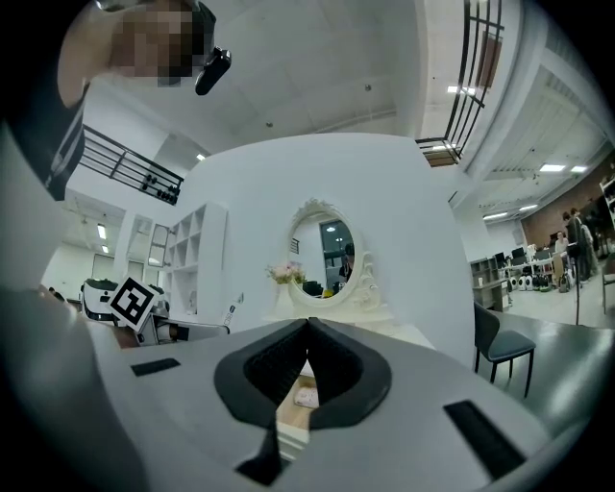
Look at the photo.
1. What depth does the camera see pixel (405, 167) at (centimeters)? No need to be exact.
Pixel (405, 167) sits about 84 centimeters away.
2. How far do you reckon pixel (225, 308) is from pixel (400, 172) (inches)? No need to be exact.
~70 inches
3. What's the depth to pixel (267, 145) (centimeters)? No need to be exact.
Somewhere near 155 centimeters.
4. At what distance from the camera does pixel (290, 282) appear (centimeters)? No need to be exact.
Roughly 90 centimeters.
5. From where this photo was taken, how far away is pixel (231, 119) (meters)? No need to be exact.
That's 3.51 meters.
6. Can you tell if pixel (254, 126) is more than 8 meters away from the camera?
no
